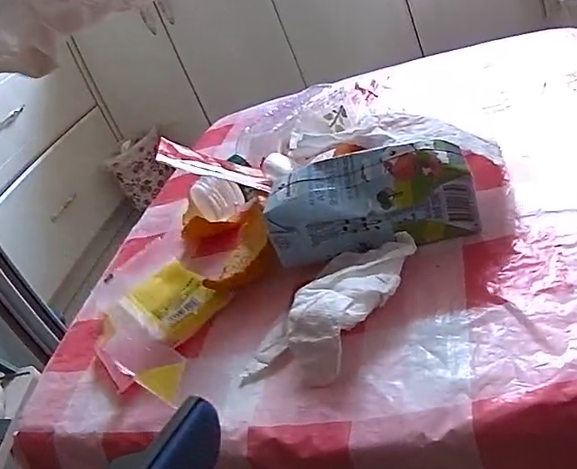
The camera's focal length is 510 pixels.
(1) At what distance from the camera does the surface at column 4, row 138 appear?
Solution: From the lens, the surface at column 4, row 138 is about 134.5cm away.
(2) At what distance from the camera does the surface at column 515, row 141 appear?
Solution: From the lens, the surface at column 515, row 141 is about 35.2cm away.
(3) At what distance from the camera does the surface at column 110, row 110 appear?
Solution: From the lens, the surface at column 110, row 110 is about 175.2cm away.
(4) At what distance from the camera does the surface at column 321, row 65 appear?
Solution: From the lens, the surface at column 321, row 65 is about 147.9cm away.
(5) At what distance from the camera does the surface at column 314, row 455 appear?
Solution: From the lens, the surface at column 314, row 455 is about 21.4cm away.
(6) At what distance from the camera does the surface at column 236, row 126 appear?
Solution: From the lens, the surface at column 236, row 126 is about 64.4cm away.
